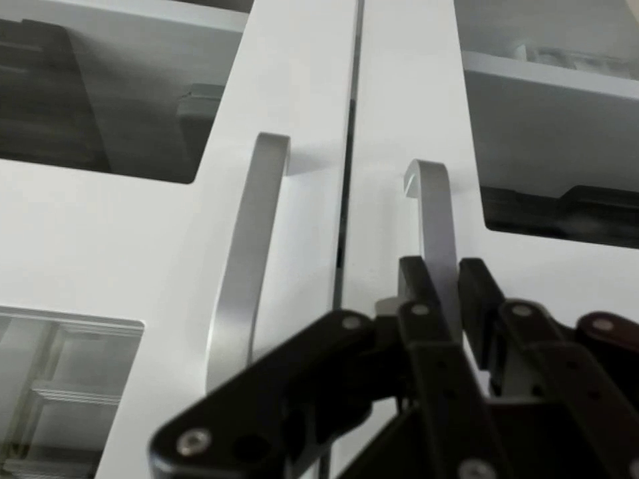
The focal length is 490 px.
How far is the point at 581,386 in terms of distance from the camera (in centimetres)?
8.8

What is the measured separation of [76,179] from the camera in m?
0.20

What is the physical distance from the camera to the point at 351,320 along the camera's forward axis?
4.70 inches

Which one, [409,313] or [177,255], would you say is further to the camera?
[177,255]

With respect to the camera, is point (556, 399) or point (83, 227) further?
point (83, 227)

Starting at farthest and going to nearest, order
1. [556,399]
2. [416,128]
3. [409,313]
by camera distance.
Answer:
1. [416,128]
2. [409,313]
3. [556,399]

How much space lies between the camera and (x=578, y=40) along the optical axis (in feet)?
1.81

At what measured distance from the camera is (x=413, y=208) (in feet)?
0.70

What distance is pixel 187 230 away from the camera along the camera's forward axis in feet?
0.64

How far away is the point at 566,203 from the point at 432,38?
0.816 ft

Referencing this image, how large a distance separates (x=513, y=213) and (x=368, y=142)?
27.0 centimetres

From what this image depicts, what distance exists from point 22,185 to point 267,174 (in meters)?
0.10

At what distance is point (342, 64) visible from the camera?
265 mm

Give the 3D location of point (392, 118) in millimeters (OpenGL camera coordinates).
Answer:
(38, 62, -248)

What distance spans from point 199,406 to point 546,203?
1.457 ft

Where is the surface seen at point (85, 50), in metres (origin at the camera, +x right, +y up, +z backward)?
(-0.180, 0.146, -0.394)

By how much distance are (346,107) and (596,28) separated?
45.7 cm

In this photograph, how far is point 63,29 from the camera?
1.253ft

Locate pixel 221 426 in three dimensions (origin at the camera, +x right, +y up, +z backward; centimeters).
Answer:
(-1.7, -3.3, -8.7)

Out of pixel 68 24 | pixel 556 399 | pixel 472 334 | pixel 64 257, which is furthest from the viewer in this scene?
pixel 68 24

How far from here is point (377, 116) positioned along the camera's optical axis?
249 millimetres

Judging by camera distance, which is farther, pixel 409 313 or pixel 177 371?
pixel 177 371

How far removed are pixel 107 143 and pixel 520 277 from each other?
402mm
